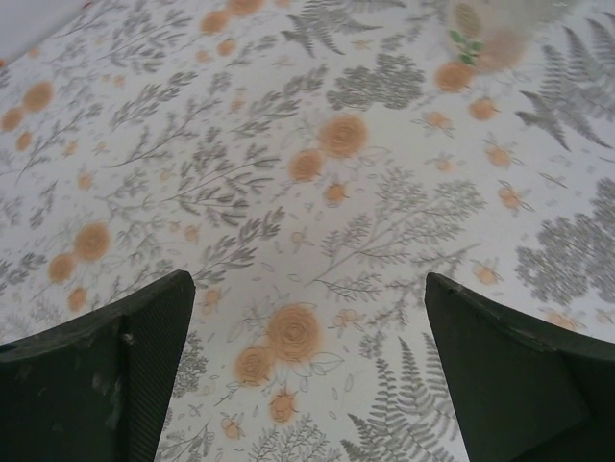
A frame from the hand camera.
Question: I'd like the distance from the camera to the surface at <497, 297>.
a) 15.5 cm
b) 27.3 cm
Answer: b)

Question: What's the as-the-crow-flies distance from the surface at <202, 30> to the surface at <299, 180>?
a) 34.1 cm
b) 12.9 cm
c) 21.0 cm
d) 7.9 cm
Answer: c)

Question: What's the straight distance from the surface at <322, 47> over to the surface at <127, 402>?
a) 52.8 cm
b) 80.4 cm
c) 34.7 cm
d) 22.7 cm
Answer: c)

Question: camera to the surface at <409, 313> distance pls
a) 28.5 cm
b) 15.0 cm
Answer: a)

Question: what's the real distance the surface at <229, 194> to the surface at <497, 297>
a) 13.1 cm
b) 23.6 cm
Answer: b)

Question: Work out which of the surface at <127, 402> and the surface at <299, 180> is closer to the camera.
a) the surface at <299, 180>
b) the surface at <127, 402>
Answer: b)

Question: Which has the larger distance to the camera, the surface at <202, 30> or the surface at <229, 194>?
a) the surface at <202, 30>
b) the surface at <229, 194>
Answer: a)

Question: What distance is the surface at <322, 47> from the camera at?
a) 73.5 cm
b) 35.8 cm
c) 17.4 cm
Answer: b)

